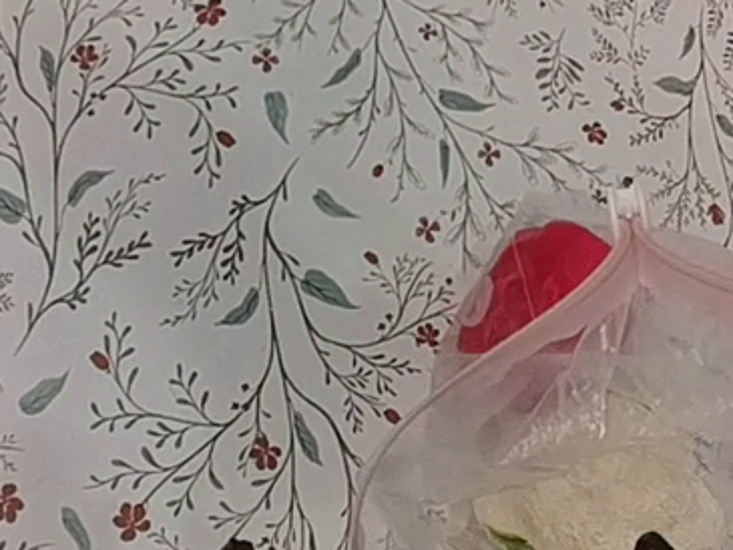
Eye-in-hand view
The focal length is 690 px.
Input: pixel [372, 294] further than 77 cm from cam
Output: No.
